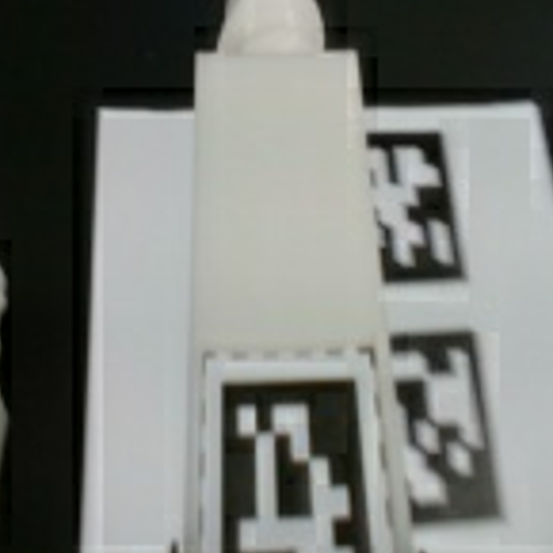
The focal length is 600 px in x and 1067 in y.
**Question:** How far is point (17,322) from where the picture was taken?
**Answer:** Approximately 23.3 centimetres.

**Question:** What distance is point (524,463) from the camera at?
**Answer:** 24.2 centimetres, roughly.

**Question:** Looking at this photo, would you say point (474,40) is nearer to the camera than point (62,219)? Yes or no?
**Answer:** No

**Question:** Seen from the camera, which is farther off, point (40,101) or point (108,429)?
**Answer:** Point (40,101), it's more distant.

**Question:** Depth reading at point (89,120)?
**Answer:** I'd estimate 26.7 centimetres.

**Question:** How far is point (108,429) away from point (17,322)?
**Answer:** Approximately 4.5 centimetres.

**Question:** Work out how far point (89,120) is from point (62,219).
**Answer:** The distance is about 3.2 centimetres.

